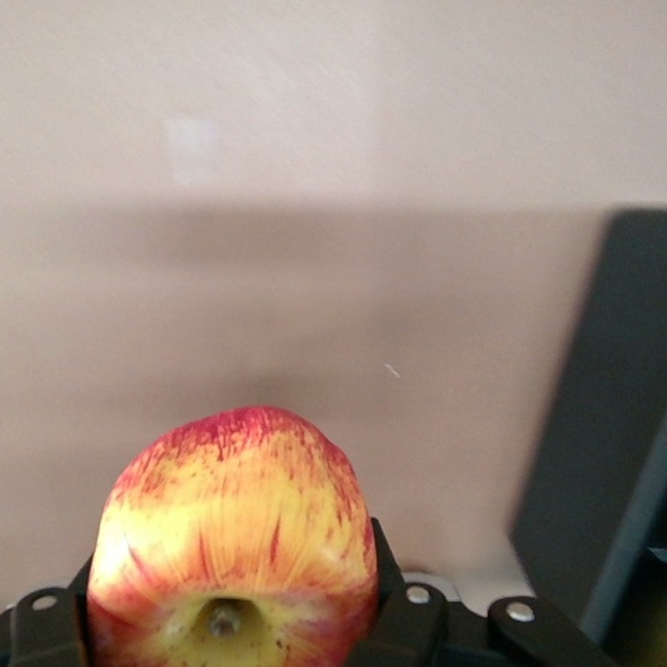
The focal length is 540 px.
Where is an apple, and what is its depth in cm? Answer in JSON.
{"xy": [236, 552], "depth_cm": 10.5}
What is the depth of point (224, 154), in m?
0.27
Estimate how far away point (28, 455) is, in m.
0.32
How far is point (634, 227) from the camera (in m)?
0.27
